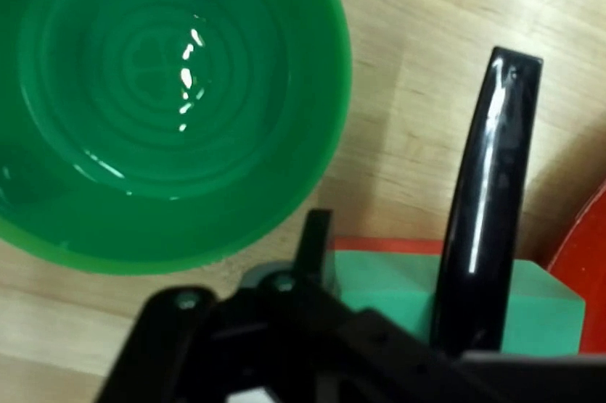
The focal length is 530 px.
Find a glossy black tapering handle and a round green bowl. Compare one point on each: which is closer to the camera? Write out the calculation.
Glossy black tapering handle: at (487, 188), depth ≈ 14.9 cm
Round green bowl: at (135, 95), depth ≈ 18.8 cm
Compare the depths: 14.9 < 18.8
Closer to the camera: glossy black tapering handle
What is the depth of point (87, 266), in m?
0.153
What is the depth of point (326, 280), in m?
0.130
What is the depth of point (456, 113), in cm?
22.4
